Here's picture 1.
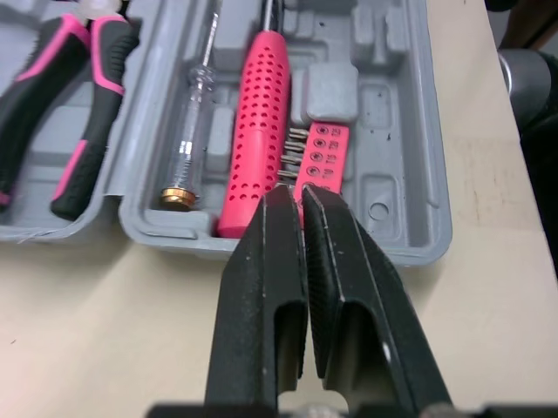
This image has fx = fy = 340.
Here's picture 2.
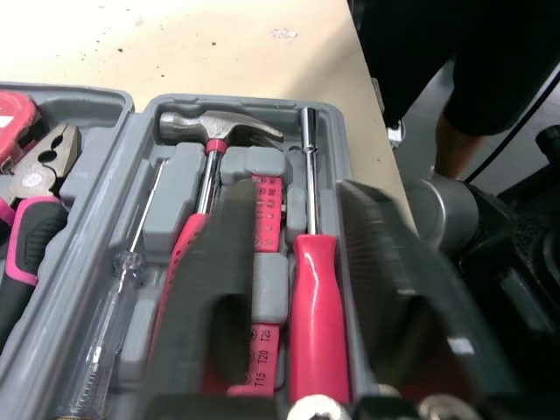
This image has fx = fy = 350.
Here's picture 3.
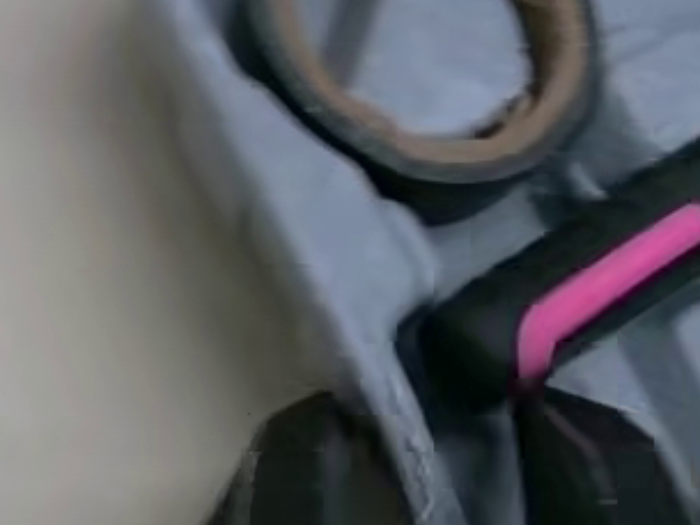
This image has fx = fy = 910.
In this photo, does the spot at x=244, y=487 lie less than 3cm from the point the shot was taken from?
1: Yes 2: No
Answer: 2
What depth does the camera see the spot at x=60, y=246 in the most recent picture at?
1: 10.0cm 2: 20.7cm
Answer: 1
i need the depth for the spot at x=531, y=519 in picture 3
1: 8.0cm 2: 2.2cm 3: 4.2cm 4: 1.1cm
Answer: 1
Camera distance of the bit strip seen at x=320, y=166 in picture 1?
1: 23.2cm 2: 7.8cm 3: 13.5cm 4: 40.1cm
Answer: 3
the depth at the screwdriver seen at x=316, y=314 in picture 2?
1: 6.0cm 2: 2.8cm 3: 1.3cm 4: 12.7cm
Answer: 4
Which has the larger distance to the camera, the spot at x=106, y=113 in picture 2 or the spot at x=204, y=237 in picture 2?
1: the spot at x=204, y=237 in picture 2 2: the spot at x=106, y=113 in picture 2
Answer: 2
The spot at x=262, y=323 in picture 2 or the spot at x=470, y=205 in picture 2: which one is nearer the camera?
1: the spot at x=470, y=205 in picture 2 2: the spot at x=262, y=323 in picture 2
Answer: 2
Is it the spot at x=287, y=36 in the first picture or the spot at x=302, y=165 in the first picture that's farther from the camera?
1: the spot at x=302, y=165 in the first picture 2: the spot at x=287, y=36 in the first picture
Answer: 2
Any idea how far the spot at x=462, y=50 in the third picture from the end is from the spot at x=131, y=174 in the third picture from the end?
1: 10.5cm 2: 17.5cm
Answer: 2
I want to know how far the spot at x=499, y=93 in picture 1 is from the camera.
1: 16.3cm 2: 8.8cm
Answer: 1
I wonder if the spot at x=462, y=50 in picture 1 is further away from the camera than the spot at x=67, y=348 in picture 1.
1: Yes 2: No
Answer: 1
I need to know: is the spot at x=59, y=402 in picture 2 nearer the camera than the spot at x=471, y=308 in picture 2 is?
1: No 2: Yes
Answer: 1
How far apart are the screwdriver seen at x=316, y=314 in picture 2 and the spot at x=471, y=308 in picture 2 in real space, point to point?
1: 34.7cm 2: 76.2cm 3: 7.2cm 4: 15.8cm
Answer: 3
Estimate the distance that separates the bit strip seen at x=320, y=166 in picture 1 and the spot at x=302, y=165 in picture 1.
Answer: 0.7cm
